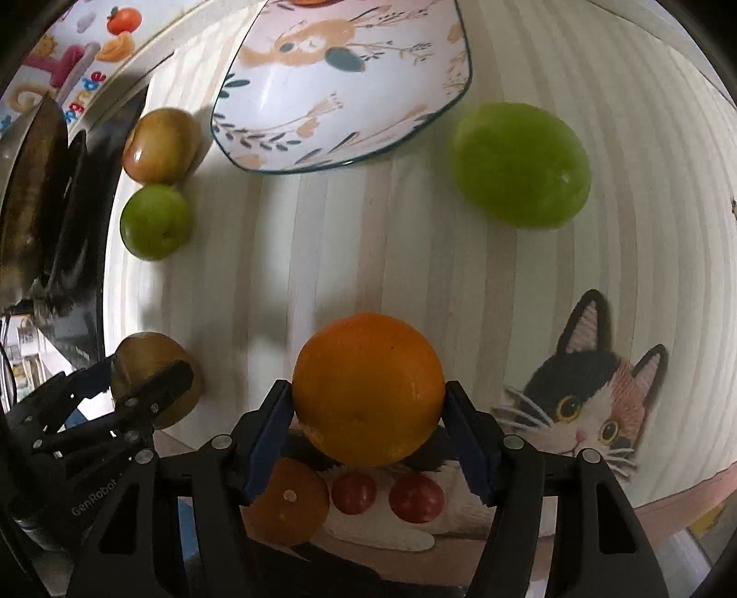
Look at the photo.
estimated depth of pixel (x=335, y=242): 146 mm.
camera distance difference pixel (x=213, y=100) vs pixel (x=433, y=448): 27 mm.
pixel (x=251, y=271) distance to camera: 160 mm.
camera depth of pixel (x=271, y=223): 155 mm.
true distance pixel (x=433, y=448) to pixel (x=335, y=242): 122 mm.
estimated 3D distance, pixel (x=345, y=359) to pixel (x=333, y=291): 58 mm.
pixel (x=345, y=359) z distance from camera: 98 mm.
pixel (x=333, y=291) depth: 148 mm.
